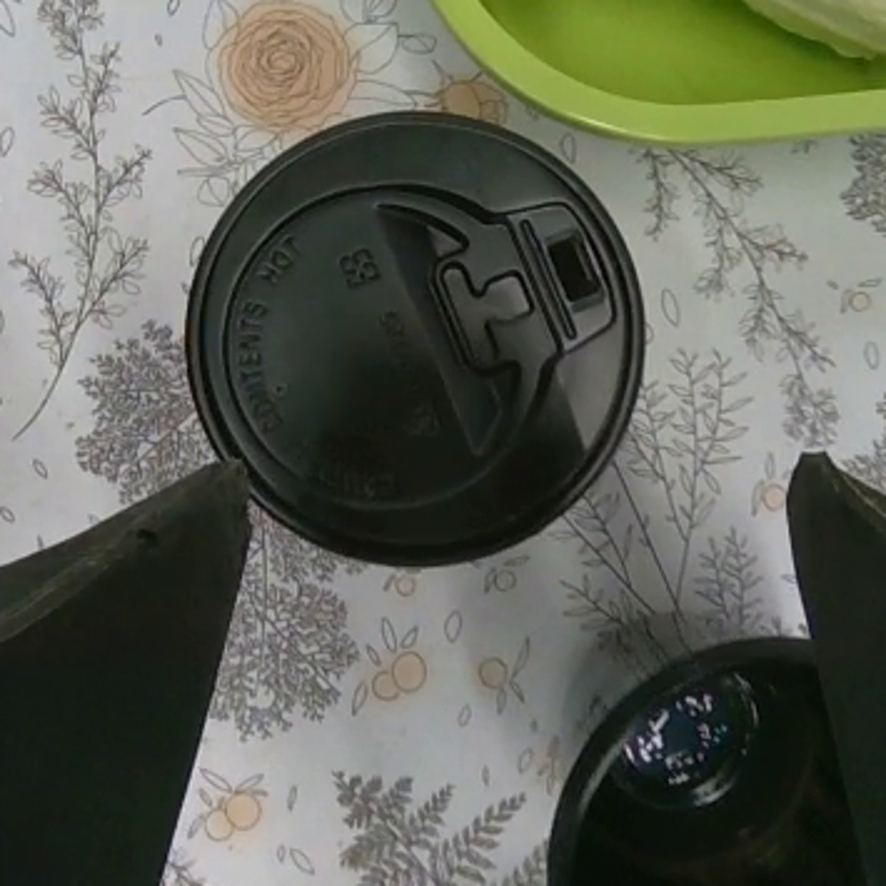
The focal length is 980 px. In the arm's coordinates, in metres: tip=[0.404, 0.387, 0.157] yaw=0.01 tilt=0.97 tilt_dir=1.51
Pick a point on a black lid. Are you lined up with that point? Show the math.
Black lid: at (418, 310)
Spot straight below the gripper: (503, 480)
Error right in the picture ≈ -0.017 m
Error up in the picture ≈ 0.032 m
Picture right, in the arm's axes = (cos(yaw), sin(yaw)) = (cos(0.01), sin(0.01)) = (1.000, 0.010)
Picture up, in the arm's axes = (-sin(yaw), cos(yaw)) = (-0.010, 1.000)
Move = error right * picture right + error up * picture up = -0.017 * (1.000, 0.010) + 0.032 * (-0.010, 1.000) = (-0.017, 0.032) m
Goal = tip + move = (0.404, 0.387) + (-0.017, 0.032) = (0.387, 0.419) m
Length of the move = sqrt((-0.017)^2 + 0.032^2) = 0.036 m
Lined up (within 0.02 m)? 0.036 >= 0.02, so no
